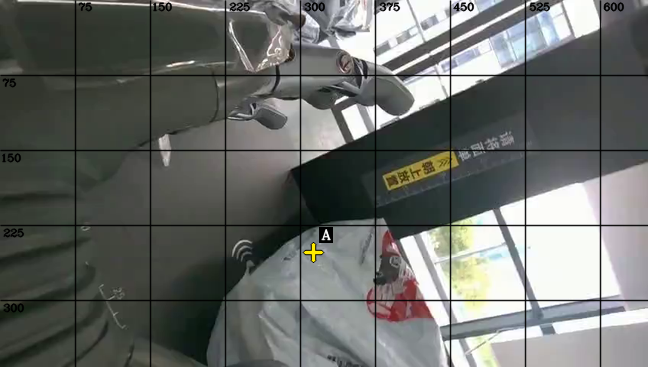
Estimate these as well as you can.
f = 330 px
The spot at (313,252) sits 31 centimeters from the camera.
